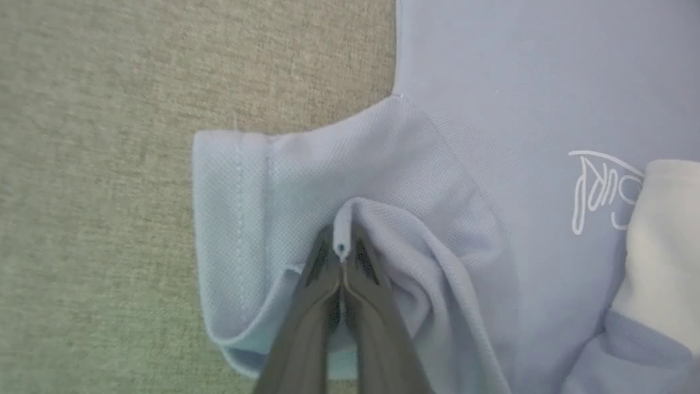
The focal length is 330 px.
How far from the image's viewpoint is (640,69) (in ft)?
0.578

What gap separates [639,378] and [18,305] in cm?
19.4

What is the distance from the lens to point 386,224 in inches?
4.01

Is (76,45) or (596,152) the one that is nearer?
(76,45)

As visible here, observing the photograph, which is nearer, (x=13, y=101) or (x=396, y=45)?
(x=13, y=101)

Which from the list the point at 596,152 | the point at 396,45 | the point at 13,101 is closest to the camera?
the point at 13,101

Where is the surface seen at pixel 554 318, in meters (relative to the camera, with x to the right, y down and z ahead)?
(0.081, 0.049, 0.131)

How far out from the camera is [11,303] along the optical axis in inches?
3.20

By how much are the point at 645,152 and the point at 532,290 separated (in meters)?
0.106

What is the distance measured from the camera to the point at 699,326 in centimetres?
11.9

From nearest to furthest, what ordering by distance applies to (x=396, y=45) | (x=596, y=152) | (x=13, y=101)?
(x=13, y=101) → (x=396, y=45) → (x=596, y=152)

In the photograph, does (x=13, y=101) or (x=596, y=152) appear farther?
(x=596, y=152)

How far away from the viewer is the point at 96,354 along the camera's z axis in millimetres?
85

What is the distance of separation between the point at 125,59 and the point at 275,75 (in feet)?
0.144

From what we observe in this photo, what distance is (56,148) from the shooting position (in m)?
0.087

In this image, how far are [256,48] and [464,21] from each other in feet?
0.290

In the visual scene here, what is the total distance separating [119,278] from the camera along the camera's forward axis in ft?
0.291

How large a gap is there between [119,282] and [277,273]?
4.2cm

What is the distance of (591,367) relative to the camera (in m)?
0.125

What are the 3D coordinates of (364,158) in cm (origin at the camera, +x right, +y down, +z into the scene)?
(0.4, -1.2, 10.2)

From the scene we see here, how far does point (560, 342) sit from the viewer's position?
5.14 inches

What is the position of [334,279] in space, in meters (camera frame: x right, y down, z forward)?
(-0.004, 0.019, 0.077)

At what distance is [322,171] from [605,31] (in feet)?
0.606
